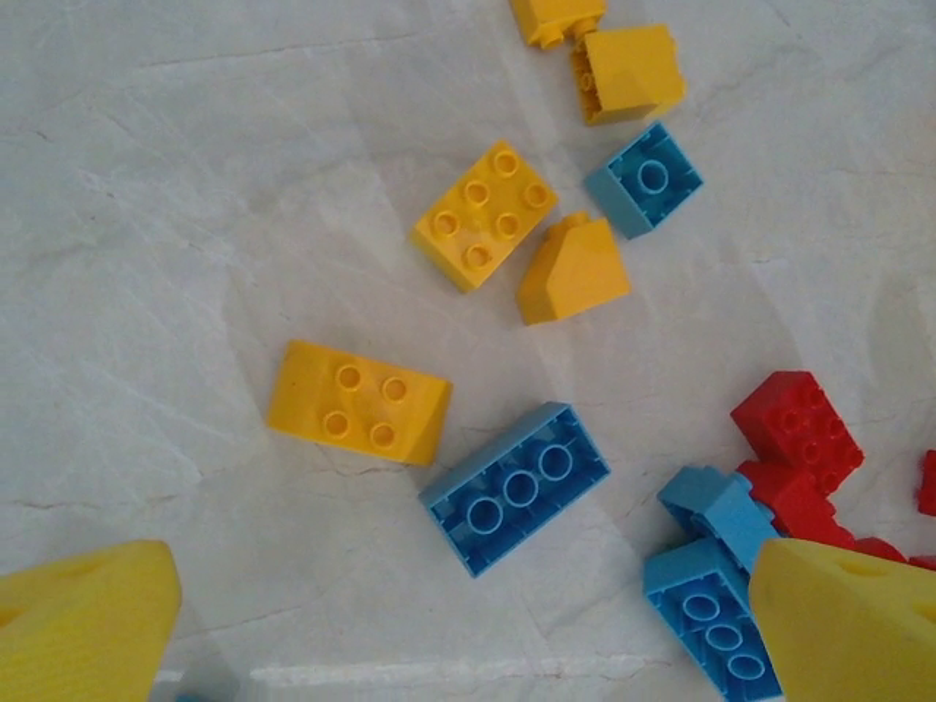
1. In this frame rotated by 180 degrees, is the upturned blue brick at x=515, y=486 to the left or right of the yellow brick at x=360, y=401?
left
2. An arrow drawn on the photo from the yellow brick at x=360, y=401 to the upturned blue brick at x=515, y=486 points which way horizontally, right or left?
right
